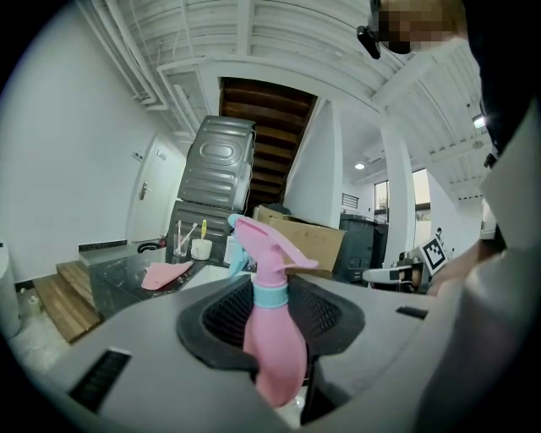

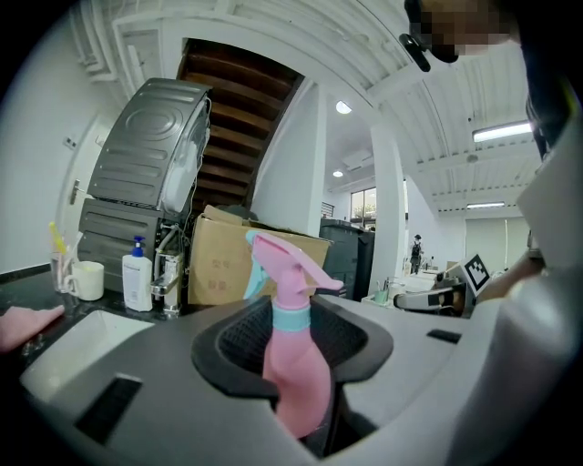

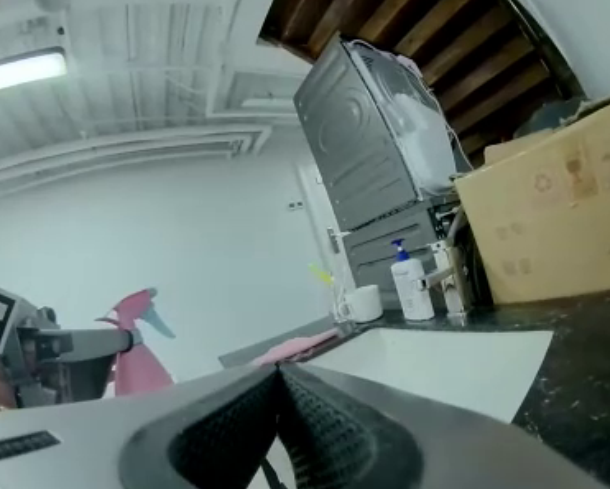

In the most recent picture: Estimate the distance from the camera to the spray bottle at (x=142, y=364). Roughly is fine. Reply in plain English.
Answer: Roughly 0.2 m from the viewpoint.
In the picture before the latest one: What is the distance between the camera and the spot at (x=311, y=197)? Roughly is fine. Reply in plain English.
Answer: 0.8 m, roughly.
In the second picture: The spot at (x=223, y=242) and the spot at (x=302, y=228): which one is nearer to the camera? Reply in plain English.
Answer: The spot at (x=223, y=242).
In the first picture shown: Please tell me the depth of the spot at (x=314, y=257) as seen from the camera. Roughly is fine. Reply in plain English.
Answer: That's 0.8 m.
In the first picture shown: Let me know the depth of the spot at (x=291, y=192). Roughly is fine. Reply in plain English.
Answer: I'd estimate 2.4 m.
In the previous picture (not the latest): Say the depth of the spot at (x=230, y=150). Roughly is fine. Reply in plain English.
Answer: About 1.6 m.
